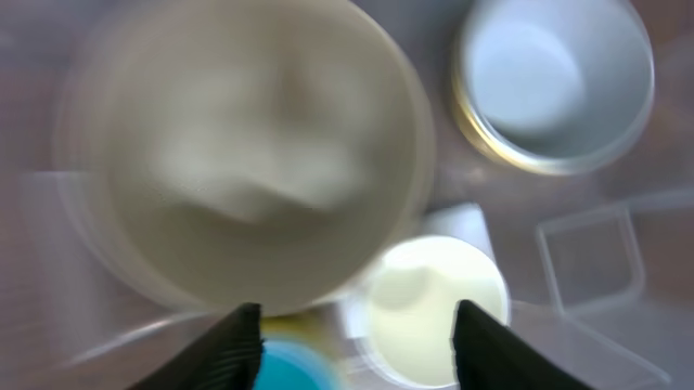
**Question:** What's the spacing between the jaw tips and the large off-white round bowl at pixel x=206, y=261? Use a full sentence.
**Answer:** From the fingertips, the distance to the large off-white round bowl at pixel x=206, y=261 comes to 13.0 cm.

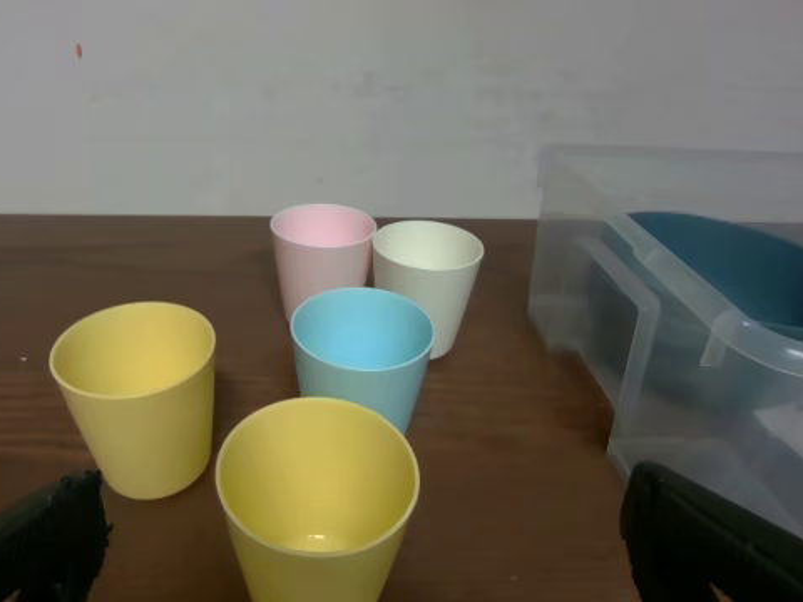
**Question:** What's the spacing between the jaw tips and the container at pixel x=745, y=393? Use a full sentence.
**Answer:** From the fingertips, the distance to the container at pixel x=745, y=393 comes to 22.6 cm.

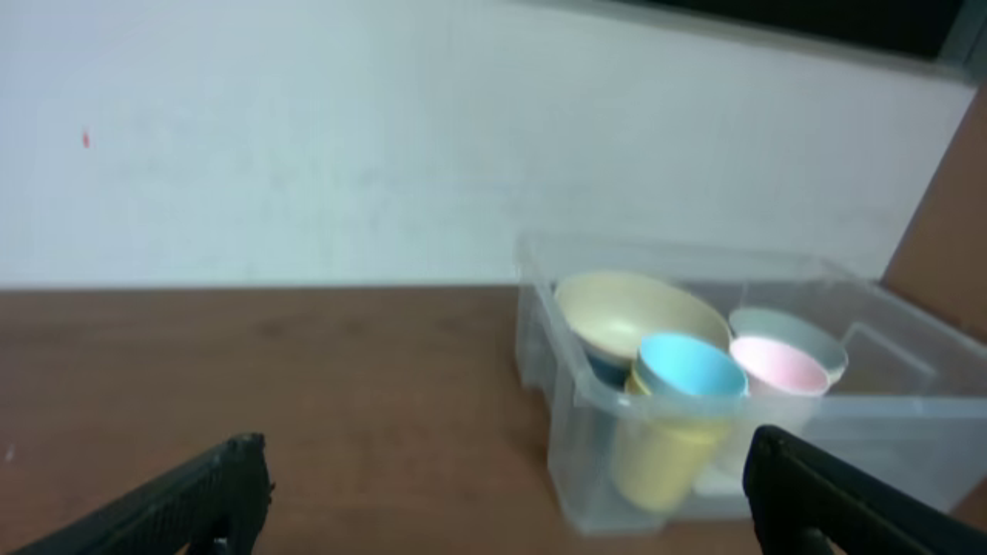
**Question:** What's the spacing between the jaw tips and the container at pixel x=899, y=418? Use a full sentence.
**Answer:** From the fingertips, the distance to the container at pixel x=899, y=418 comes to 36.2 cm.

